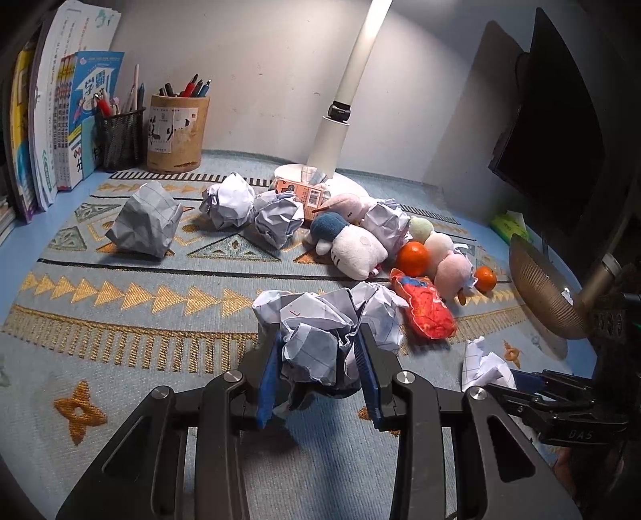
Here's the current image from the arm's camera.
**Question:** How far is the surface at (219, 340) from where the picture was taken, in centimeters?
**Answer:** 15.1

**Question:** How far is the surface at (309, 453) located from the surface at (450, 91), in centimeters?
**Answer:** 63.2

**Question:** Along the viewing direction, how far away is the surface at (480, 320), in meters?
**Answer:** 0.249

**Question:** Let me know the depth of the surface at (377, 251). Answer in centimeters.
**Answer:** 23.7

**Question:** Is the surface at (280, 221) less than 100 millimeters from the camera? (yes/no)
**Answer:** No.

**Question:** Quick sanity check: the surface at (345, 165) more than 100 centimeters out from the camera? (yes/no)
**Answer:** No.

